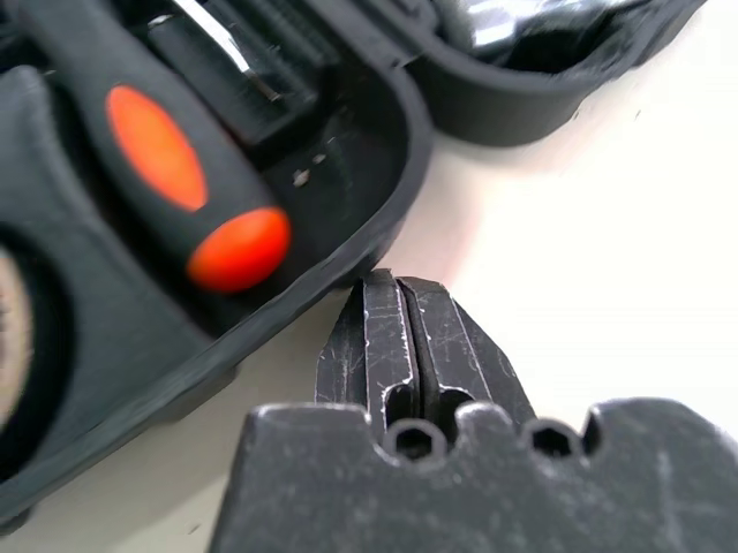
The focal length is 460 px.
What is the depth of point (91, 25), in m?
0.108
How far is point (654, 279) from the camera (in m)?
0.110
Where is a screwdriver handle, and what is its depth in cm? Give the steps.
Position in the image: (189, 186)
Opposite edges: (105, 164), (195, 97)
Size in the image = √((195 - 105)² + (164 - 97)²) = 112 px
Actual size ≈ 2.4 cm
Distance = focal length × actual size / size in the image = 460 × 2.4 / 112 = 9.9 cm
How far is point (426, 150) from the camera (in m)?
0.087
